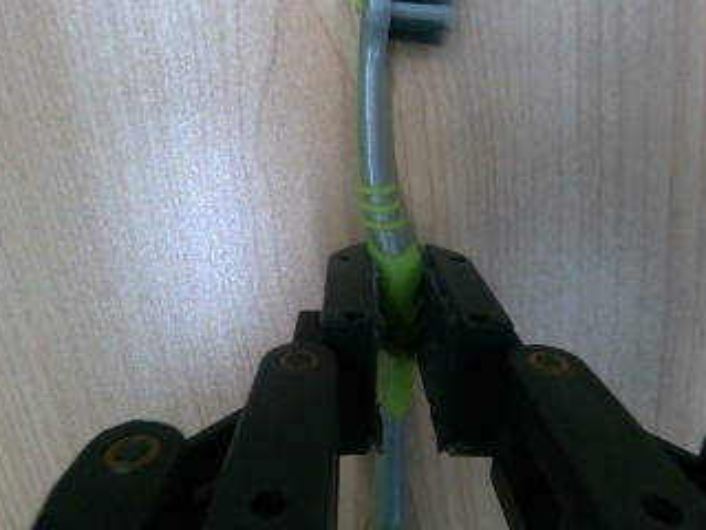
What's the z-distance of the point at x=565, y=40 from the camera?
Maybe 9.5cm.

Please tell me the depth of the point at x=179, y=274 as seen from the camera.
Maybe 10.8cm.

Give me the direct distance from the point at x=7, y=184 to the point at x=654, y=67.
My estimate is 13.7cm.

How far apart are the point at x=170, y=274 and the point at x=179, y=274 in real space, point to point?
0.2cm or so.

What depth does the camera see the point at x=7, y=184 at?
That's 10.1cm.

